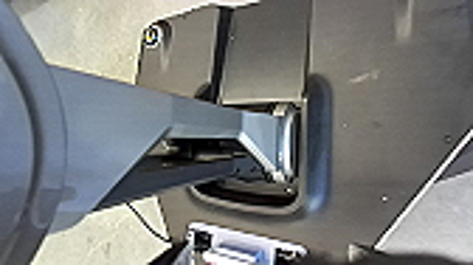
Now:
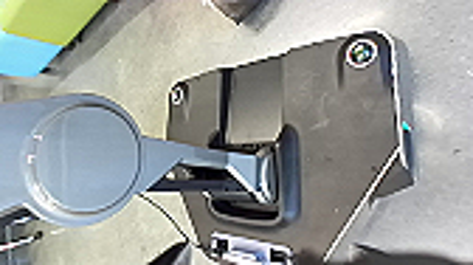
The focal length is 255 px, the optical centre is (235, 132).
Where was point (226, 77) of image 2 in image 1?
[225, 17]
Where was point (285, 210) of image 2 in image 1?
[307, 193]
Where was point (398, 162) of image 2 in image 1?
out of view
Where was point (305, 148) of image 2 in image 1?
[341, 108]
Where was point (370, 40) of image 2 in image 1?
out of view
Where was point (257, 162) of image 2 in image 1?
[278, 117]
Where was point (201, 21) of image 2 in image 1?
out of view
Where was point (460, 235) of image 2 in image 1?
out of view
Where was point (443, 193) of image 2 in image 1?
out of view
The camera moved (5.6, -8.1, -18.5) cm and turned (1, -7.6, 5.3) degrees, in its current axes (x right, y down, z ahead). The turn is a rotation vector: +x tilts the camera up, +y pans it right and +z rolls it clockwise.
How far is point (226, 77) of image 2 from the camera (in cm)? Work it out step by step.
Match in image 1: (225, 17)
Lens distortion: small
Corrected for the turn = (225, 17) rotated by (-1, 7.6, -5.3) degrees = (248, 22)
Parallax in y = 22 - 77 = -55 px
Pixels from centre = 22 - 132 = -110 px
Depth = (focal length * move down - pixels from centre * move ahead) / parallax = (255 * (-8.1) - (-110) * (-18.5)) / (-55) = (-2065.5 - 2035) / (-55) = -4100.5 / (-55) = 74.6 cm
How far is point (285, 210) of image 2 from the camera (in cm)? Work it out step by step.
Match in image 1: (307, 193)
Lens distortion: small
Corrected for the turn = (307, 193) rotated by (-1, 7.6, -5.3) degrees = (352, 192)
Parallax in x = 352 - 285 = 67 px
Pixels from centre = 352 - 235 = 117 px
Depth = (focal length * move right - pixels from centre * move ahead) / parallax = (255 * 5.6 - 117 * (-18.5)) / 67 = (1428 - (-2164.5)) / 67 = 3592.5 / 67 = 53.6 cm
